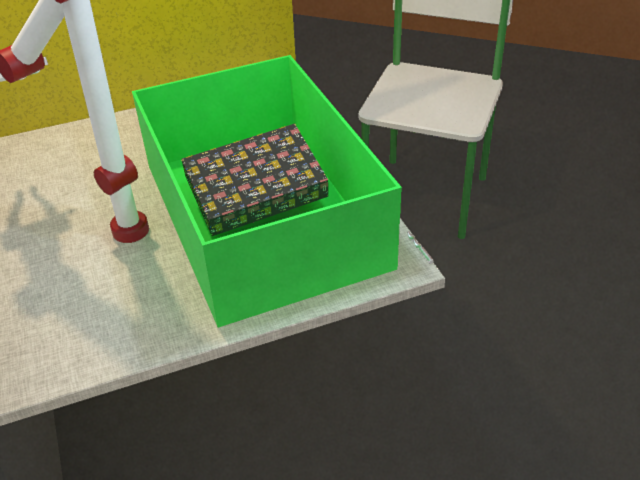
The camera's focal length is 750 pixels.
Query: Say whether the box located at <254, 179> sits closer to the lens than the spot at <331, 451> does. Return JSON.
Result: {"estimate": true}
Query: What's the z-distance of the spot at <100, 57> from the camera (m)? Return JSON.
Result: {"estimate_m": 1.42}
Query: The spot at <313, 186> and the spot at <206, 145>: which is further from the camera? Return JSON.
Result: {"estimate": "spot at <206, 145>"}
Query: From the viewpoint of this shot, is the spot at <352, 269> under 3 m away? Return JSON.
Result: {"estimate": true}
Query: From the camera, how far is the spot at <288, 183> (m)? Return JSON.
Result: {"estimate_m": 1.64}
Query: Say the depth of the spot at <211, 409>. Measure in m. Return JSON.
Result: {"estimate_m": 2.26}
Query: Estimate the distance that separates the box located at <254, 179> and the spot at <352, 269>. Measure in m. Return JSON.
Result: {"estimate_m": 0.31}
